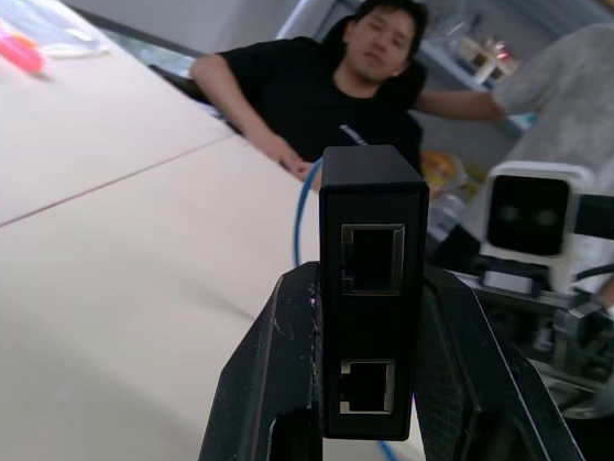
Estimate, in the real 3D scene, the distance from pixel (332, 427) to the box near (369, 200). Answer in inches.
2.0
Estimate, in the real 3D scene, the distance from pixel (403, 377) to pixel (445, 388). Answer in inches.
0.9
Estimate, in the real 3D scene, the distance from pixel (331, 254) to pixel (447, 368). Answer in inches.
1.2
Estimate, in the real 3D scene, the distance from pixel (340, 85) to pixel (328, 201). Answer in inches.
41.4
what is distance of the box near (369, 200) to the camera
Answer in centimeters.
8.0
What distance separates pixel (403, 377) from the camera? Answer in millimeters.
88
